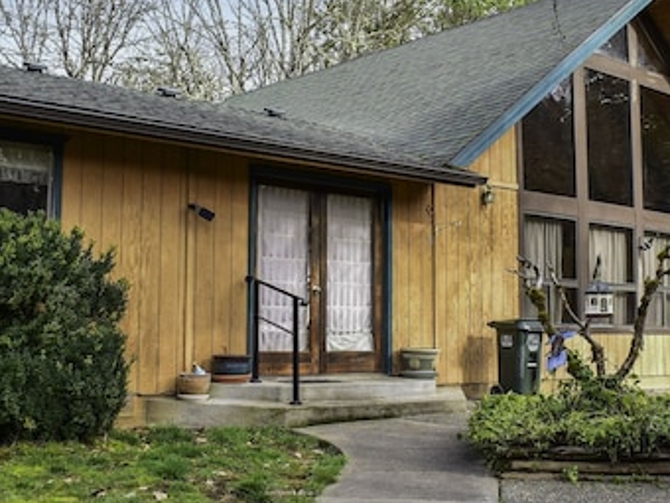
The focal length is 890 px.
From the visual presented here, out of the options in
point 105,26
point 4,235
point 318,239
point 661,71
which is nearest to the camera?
point 4,235

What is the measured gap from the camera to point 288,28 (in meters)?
23.6

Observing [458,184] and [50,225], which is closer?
[50,225]

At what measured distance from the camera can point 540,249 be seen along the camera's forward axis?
1120 centimetres

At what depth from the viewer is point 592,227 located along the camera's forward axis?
1176 cm

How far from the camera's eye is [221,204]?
863 cm

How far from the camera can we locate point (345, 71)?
15424mm

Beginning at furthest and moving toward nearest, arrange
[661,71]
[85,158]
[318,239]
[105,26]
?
[105,26] > [661,71] > [318,239] > [85,158]

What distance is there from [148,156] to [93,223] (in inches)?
32.2

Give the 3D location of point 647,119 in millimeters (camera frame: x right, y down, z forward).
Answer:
(4527, -1913, 12678)

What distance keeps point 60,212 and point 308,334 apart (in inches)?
113

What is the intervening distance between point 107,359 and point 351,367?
3.54 meters

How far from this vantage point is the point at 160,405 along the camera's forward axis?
25.8 ft

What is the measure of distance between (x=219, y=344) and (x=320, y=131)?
3162mm

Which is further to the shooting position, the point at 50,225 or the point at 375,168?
the point at 375,168

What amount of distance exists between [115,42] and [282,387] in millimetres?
16559

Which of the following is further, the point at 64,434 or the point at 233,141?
the point at 233,141

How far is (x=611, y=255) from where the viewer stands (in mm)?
11995

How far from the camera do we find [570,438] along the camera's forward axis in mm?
5738

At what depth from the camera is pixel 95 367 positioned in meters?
6.47

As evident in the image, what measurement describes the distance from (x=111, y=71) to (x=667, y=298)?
605 inches

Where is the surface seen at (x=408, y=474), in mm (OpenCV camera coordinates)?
(482, 1445, 5796)

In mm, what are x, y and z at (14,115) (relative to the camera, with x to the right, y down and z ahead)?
(-2451, -1045, 6913)
